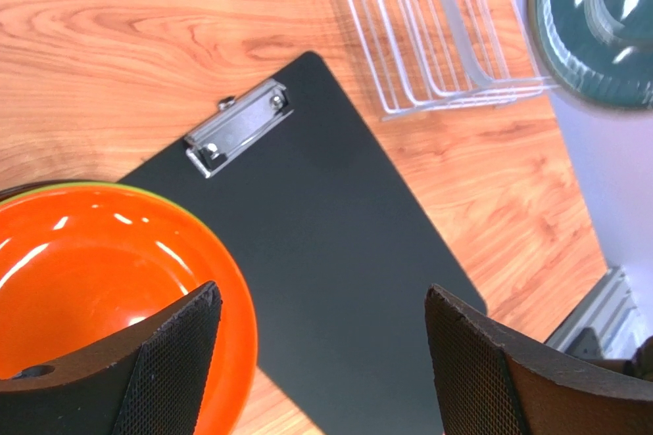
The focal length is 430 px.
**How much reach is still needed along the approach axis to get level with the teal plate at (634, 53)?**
149 millimeters

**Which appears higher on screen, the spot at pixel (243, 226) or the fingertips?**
the spot at pixel (243, 226)

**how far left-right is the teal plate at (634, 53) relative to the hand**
right by 171 millimeters

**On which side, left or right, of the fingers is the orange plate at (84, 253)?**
left

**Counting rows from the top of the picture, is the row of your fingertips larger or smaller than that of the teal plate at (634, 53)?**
larger

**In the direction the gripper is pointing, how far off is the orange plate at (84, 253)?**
49 millimeters

